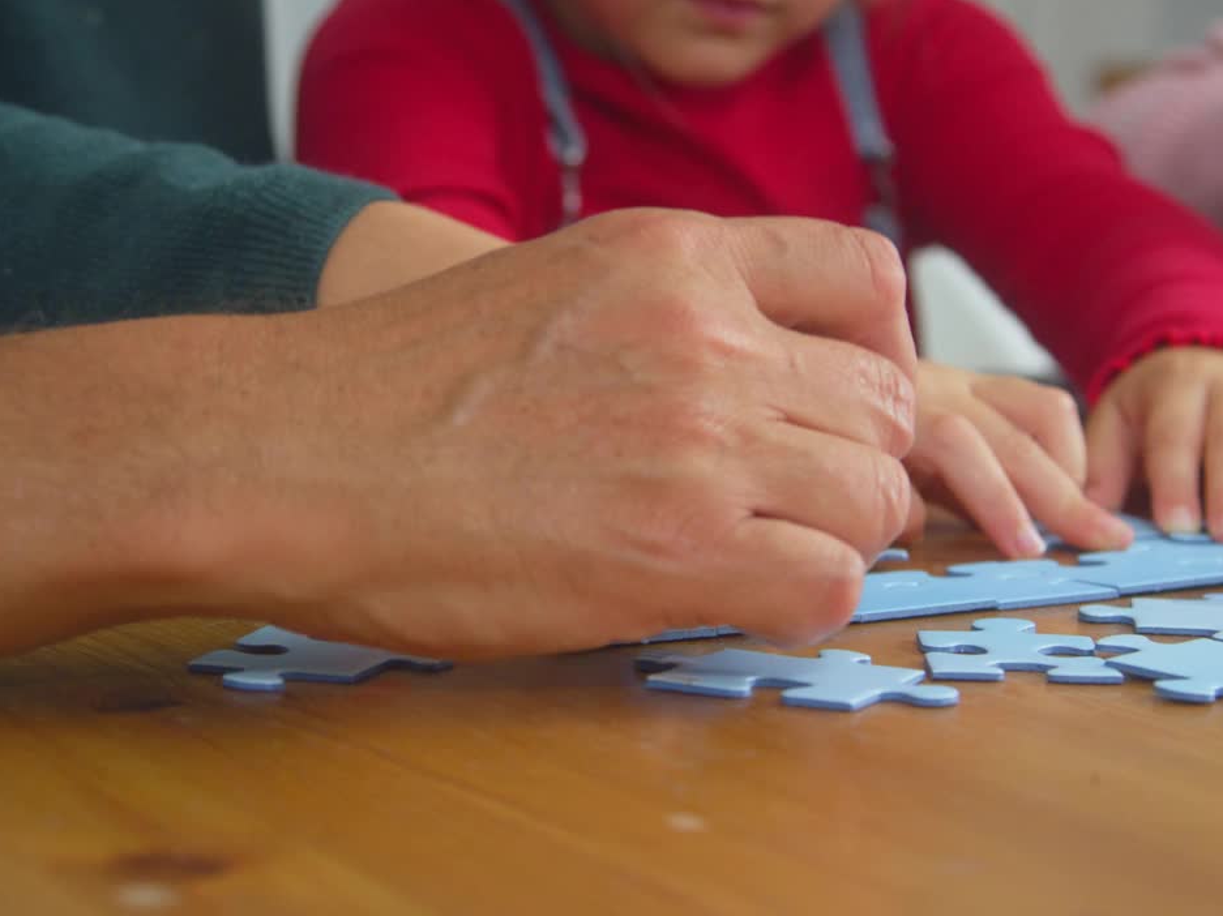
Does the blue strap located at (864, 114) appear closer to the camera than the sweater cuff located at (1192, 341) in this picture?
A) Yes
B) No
B

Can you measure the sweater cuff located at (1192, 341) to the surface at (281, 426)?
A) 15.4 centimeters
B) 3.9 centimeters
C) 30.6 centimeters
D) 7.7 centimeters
C

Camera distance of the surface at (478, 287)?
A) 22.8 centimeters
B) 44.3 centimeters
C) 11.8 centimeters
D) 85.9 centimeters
B

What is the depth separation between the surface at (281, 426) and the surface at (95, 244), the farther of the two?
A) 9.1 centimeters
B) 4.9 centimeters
A

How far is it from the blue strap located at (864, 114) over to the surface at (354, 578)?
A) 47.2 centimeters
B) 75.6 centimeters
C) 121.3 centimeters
A

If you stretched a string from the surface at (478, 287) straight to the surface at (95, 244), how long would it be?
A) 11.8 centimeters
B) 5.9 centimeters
A

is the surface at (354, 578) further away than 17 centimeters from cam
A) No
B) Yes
B

